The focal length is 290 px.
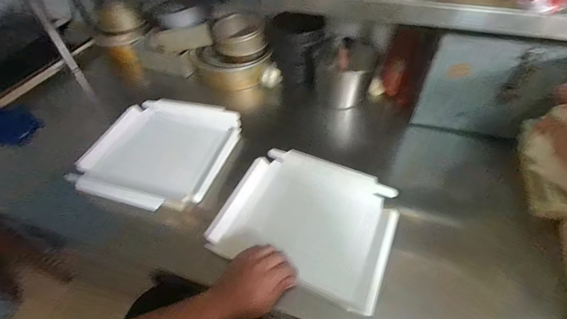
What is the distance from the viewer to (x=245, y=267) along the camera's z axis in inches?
18.95

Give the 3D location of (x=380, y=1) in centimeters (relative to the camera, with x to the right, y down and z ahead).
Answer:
(19.9, -32.3, 59.1)

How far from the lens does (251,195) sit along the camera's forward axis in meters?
0.641

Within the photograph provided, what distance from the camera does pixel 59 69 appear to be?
3.383 ft

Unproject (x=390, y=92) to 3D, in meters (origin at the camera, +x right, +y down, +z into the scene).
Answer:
(0.313, -0.197, 0.848)

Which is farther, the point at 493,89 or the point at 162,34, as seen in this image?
the point at 162,34

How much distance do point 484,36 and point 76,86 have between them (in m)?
1.333

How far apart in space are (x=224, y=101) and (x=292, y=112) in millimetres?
230

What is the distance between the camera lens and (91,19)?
1102mm

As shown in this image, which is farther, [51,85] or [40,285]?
[40,285]

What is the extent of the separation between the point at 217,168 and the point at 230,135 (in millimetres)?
98

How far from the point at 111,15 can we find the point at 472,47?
1.153 metres

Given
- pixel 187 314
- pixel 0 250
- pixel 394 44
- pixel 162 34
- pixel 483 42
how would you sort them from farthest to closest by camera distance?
pixel 0 250 > pixel 162 34 > pixel 394 44 > pixel 483 42 > pixel 187 314

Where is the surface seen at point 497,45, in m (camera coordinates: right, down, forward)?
(0.442, -0.235, 0.598)

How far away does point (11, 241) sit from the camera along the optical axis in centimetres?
101.7

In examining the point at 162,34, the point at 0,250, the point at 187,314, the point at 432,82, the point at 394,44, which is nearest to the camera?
the point at 187,314

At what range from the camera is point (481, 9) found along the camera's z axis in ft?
1.875

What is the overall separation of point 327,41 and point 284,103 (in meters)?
0.233

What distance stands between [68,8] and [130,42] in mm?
359

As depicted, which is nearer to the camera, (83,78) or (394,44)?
(394,44)

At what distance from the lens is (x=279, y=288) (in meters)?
0.483

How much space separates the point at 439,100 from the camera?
70.2 centimetres

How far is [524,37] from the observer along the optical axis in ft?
1.869
